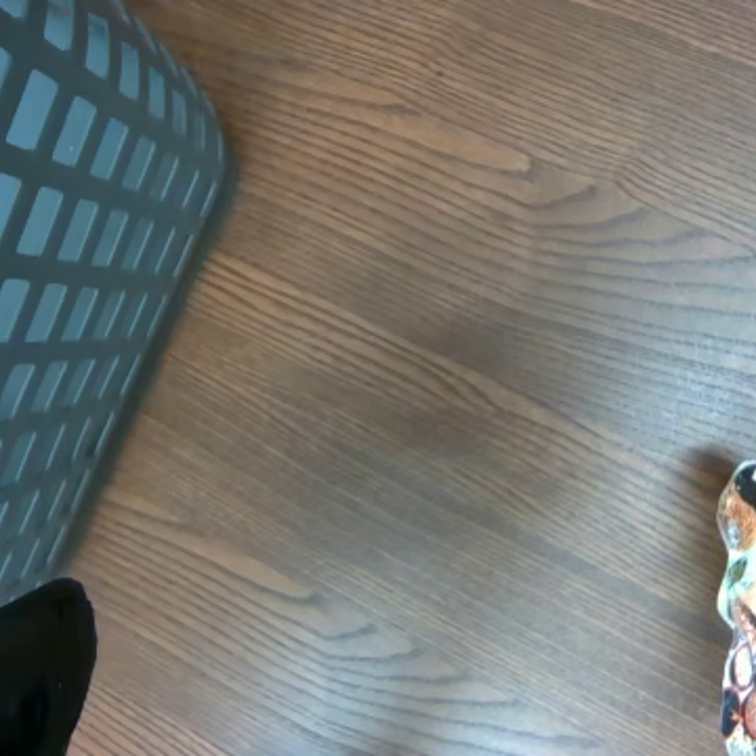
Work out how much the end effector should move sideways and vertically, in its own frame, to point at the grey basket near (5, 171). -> Left 0.154 m, then up 0.034 m
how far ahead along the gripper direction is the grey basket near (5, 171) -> 0.174 m
